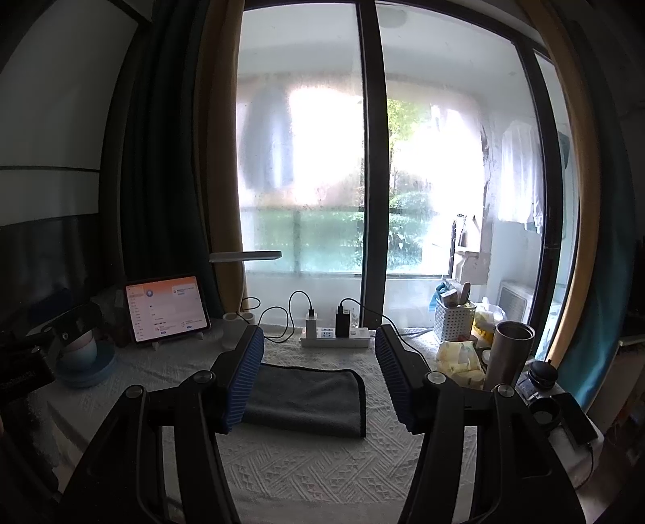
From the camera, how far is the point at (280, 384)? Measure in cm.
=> 47.2 centimetres
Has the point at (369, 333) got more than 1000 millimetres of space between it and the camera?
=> No
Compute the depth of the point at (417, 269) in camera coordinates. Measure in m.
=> 0.814 metres
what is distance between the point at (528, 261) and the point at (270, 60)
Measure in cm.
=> 135.1 centimetres
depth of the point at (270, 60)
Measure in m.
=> 0.674 metres
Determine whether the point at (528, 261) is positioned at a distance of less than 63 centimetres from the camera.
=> No
